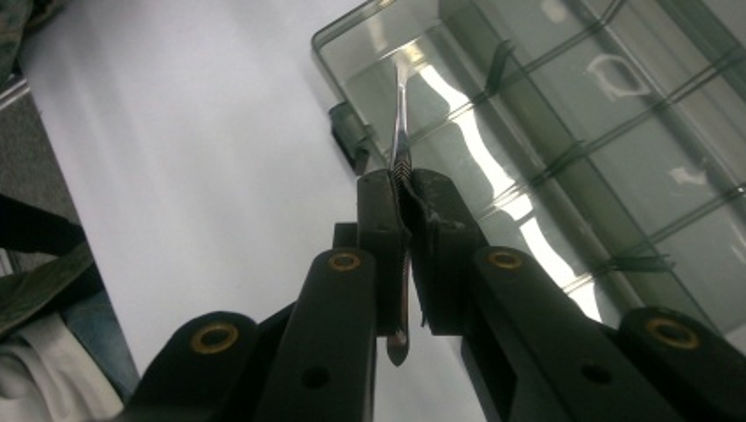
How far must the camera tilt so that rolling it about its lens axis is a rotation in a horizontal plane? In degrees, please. 12°
